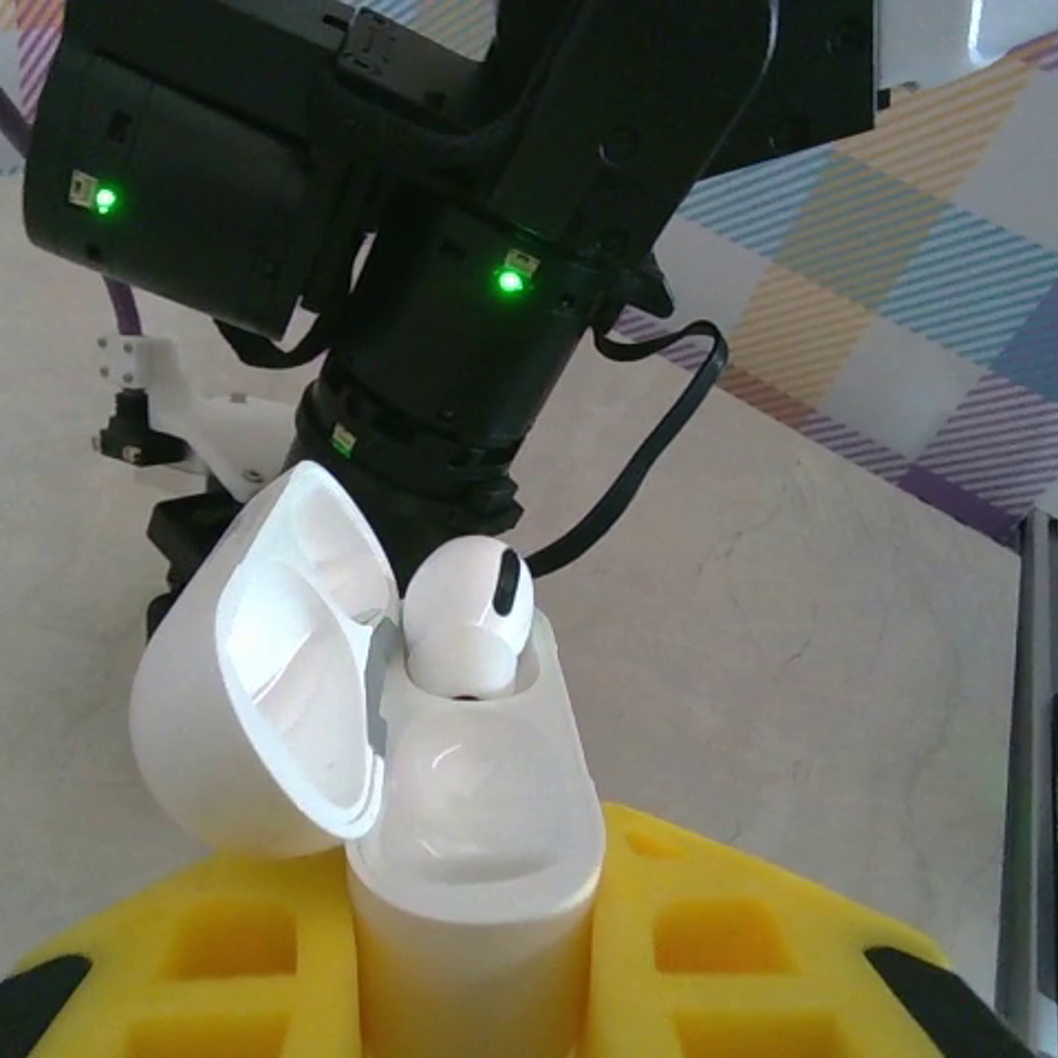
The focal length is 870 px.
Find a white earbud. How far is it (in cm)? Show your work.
Pixel: (474, 624)
Edge pixels: (402, 617), (532, 617)
Span in the image = 532 - 402 = 130 px
Actual span ~ 1.5 cm
Depth = focal length * actual span / span in the image = 870 * 1.5 / 130 = 10.0 cm
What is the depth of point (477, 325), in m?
0.192
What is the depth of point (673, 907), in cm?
6.7
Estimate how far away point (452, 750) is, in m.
0.079
